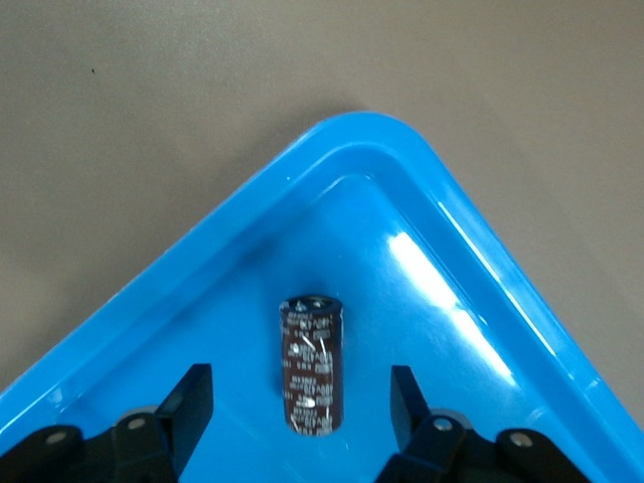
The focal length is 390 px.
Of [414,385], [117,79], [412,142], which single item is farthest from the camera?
[117,79]

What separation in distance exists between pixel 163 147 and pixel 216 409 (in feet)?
0.455

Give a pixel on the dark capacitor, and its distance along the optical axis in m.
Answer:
[310, 363], 0.176 m

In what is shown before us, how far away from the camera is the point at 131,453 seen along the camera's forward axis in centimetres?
9.2

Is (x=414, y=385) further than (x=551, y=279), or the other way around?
(x=551, y=279)

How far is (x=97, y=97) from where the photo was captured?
0.599 feet

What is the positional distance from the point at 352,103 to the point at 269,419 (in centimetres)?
17.0

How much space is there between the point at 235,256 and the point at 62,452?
10.6 centimetres

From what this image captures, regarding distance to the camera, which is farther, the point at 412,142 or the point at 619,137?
the point at 619,137

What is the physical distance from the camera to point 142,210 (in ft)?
0.631

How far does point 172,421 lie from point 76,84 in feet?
0.525

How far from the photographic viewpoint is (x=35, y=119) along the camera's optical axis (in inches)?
7.22

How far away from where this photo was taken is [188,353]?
20.2cm

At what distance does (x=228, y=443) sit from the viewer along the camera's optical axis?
0.213 meters

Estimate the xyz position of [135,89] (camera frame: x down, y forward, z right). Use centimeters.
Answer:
(-7.4, 18.2, -9.0)

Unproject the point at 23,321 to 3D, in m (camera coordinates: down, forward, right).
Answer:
(0.039, 0.201, -0.157)

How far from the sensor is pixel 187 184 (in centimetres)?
19.1

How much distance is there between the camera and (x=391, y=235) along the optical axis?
19.5 cm
